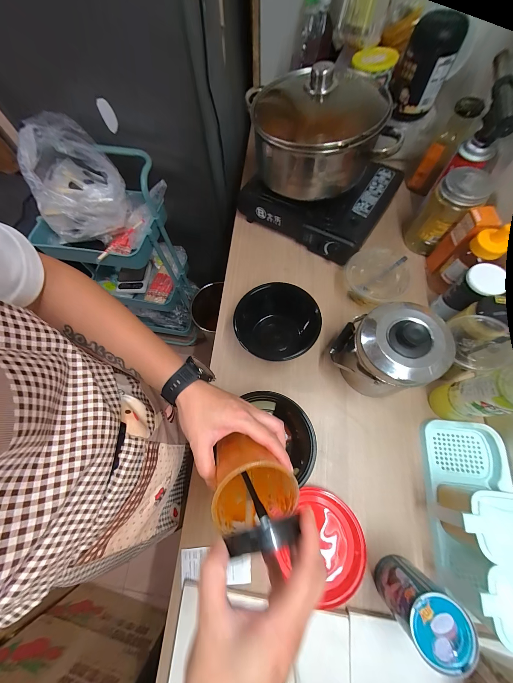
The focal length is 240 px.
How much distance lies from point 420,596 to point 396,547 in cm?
11.5

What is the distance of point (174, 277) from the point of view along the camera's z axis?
1.037m

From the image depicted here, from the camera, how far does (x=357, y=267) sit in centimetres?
54.8

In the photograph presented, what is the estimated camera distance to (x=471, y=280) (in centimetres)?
45.9

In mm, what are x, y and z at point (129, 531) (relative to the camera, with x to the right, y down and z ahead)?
(-196, 295, 357)

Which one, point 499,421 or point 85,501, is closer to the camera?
point 85,501

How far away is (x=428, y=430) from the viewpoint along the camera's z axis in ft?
1.509

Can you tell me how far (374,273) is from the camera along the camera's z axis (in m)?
0.563

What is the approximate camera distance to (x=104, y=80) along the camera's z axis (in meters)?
0.642

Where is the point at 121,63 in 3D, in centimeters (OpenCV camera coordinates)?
(-30.6, -62.3, 56.3)

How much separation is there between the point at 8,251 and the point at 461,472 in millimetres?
721

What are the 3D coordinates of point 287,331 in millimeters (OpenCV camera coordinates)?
(70, -20, 562)

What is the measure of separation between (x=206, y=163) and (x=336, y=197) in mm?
482

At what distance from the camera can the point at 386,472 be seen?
455 millimetres

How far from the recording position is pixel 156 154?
824 millimetres

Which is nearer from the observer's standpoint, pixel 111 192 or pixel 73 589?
pixel 111 192

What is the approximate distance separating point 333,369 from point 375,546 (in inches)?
12.48

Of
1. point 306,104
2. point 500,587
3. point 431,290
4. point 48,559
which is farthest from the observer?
point 431,290

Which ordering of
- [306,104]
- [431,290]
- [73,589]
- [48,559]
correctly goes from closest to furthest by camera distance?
[48,559], [306,104], [431,290], [73,589]

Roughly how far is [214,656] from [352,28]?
1.027m

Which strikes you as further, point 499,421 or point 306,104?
point 306,104

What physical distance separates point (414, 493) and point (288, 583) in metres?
0.378

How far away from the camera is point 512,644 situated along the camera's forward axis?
0.287 m
